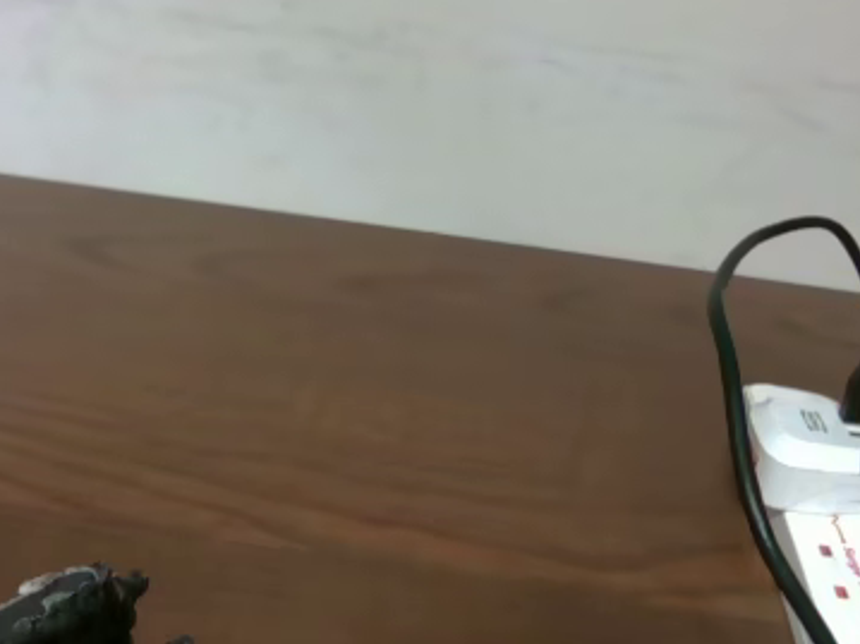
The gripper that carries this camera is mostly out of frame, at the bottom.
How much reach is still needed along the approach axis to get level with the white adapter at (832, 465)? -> 21.1 cm
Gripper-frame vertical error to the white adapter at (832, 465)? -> down 11.0 cm
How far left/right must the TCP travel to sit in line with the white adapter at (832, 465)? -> right 13.9 cm
